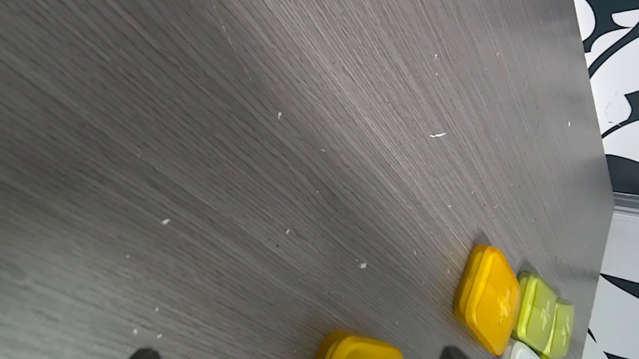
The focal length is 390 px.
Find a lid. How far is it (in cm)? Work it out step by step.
Location: (486, 302)
Edge pixels: (476, 336), (502, 253)
Size in the image = sqrt((502 - 476)^2 + (336 - 253)^2) = 87 px
Real size: about 7.3 cm
Depth = focal length * real size / size in the image = 390 * 7.3 / 87 = 32.7 cm
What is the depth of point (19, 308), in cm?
12.6
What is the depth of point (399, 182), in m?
0.270
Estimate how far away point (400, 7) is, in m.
0.259
